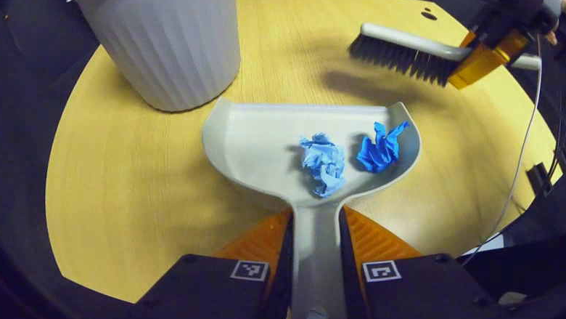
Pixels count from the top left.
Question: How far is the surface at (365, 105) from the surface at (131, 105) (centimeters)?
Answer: 39.8 cm

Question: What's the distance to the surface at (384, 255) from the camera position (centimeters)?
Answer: 9.2 cm

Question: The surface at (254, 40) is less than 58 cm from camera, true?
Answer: Yes

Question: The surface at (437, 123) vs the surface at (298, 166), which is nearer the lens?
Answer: The surface at (298, 166)

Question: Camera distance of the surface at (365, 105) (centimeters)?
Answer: 32.0 cm

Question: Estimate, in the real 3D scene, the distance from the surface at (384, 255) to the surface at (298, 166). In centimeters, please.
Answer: 15.0 cm

